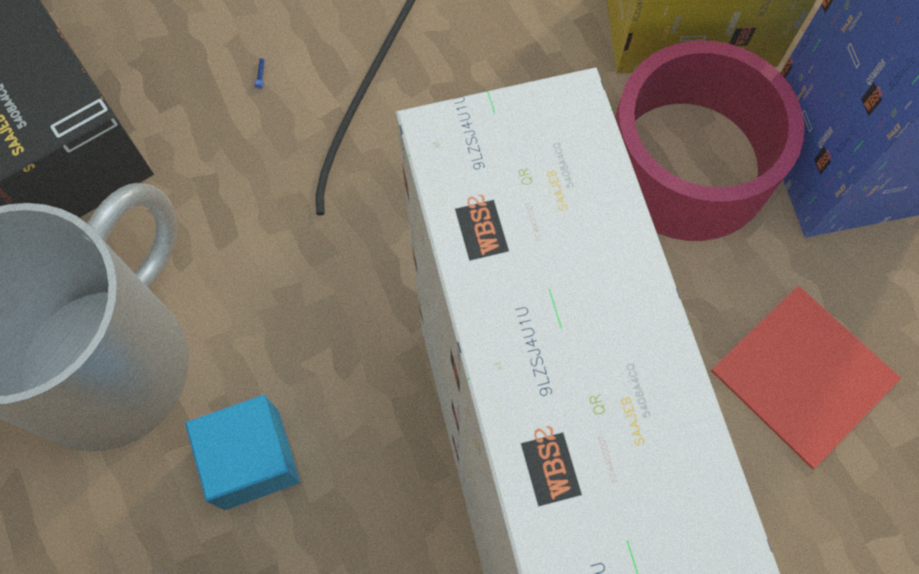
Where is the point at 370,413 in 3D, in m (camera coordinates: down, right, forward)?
(0.062, -0.044, 0.437)

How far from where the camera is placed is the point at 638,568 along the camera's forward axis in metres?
0.210

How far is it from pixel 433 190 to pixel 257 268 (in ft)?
0.790

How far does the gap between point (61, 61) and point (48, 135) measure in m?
0.041

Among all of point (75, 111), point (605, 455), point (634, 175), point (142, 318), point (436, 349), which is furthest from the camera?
point (75, 111)

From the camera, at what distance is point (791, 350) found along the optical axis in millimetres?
446

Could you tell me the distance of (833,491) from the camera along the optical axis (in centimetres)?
42.5

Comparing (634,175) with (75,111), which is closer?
(634,175)

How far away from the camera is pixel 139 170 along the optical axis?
18.52 inches

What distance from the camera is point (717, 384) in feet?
1.452

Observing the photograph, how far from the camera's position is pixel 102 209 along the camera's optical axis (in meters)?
0.377

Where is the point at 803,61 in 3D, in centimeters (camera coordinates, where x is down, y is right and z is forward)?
(-11.0, 16.8, 43.5)

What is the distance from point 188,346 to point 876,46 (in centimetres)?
34.5

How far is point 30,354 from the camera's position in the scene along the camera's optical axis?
0.443 meters

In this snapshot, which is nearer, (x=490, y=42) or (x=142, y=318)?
(x=142, y=318)

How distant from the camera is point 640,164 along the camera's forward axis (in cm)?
43.1

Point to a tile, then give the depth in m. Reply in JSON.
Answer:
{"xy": [805, 377], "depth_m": 0.441}

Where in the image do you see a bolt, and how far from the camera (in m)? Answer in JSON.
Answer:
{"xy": [259, 81], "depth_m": 0.497}

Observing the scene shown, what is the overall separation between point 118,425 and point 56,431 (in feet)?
0.090
